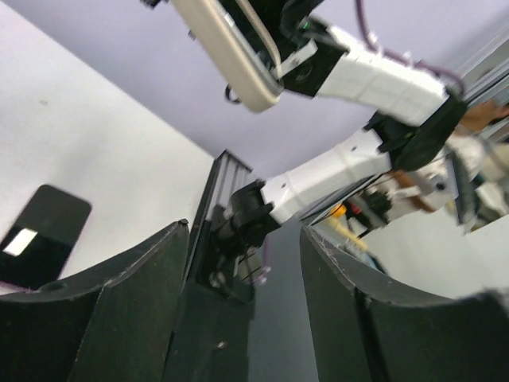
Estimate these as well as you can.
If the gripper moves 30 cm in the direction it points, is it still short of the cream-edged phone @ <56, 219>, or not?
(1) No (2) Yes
1
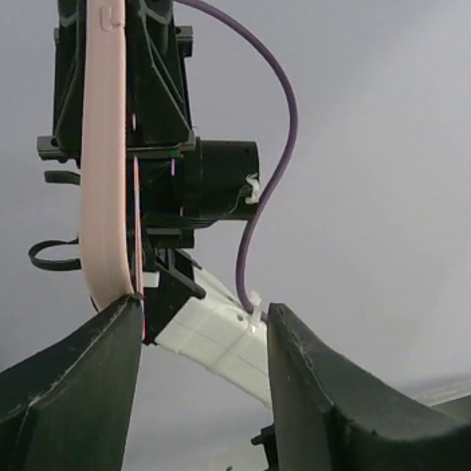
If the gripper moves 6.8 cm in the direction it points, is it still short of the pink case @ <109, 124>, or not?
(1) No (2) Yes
1
